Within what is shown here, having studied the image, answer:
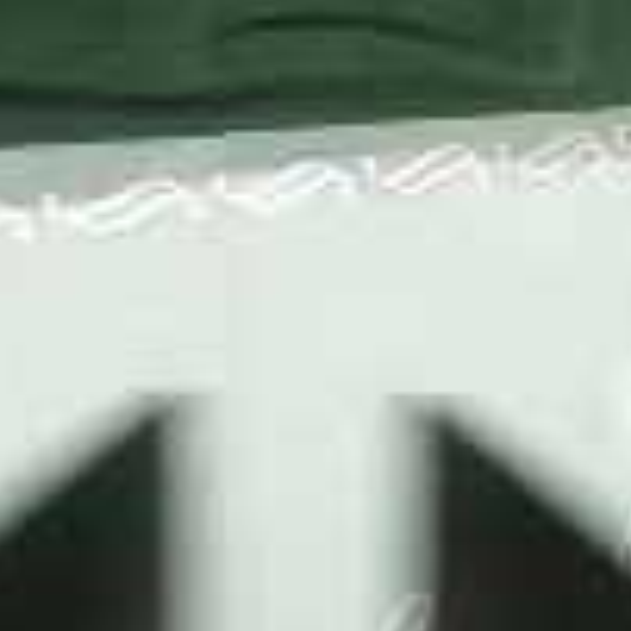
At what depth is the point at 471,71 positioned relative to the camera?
30.7 centimetres

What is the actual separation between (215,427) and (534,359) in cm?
8.2

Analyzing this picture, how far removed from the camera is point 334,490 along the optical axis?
0.320 m

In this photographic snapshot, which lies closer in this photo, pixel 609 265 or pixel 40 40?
pixel 40 40

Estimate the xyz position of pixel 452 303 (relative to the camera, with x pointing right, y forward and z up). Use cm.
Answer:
(3.0, 33.0, 0.3)

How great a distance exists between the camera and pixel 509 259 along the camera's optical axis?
1.105ft

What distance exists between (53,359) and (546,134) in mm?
126

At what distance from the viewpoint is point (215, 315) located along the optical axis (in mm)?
299

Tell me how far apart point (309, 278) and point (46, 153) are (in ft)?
0.206

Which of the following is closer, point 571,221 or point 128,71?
point 128,71

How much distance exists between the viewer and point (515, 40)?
0.309 m

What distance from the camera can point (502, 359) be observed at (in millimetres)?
339

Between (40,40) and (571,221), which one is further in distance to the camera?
(571,221)

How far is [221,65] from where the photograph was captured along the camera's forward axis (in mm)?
278

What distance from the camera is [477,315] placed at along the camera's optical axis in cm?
33.4

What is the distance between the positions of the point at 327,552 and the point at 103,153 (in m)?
0.099

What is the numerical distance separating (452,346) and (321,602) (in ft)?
0.203

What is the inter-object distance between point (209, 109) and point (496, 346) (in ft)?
0.308

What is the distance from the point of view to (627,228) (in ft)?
1.163

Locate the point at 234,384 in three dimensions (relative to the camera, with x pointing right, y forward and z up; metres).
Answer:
(-0.016, 0.303, -0.014)

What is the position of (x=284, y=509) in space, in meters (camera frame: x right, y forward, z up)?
(-0.006, 0.314, -0.040)
